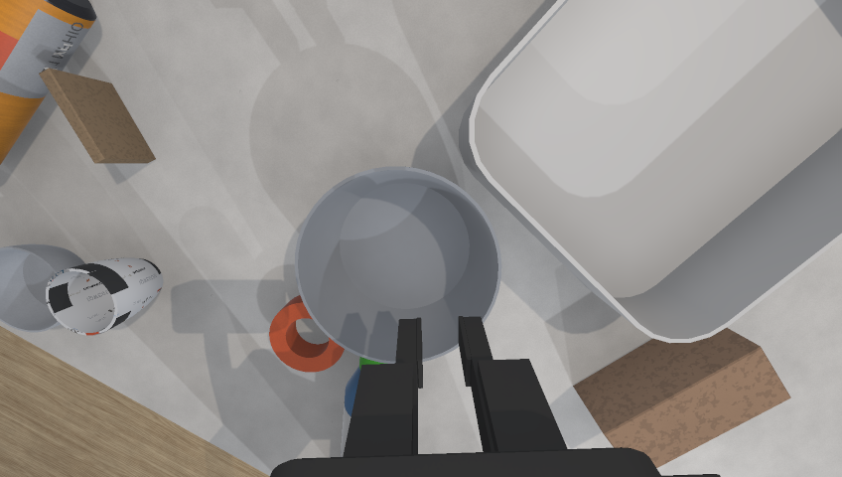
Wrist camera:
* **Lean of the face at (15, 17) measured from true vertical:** 42 deg
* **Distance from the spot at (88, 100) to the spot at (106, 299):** 138 mm
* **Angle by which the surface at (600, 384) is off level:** 90 deg
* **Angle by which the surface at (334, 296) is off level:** 78 deg
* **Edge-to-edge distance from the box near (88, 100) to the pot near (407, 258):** 127 mm
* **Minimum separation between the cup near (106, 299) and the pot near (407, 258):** 122 mm
